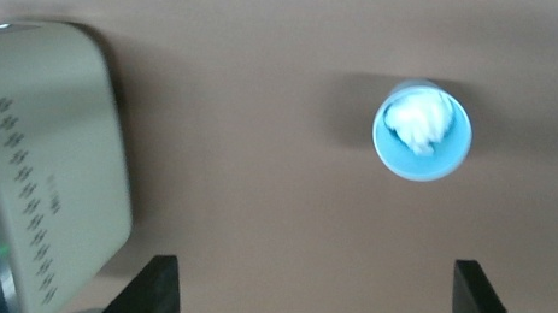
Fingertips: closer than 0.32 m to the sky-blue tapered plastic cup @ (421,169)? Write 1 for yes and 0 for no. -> 1
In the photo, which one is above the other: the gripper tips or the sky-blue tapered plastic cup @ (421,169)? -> the sky-blue tapered plastic cup @ (421,169)
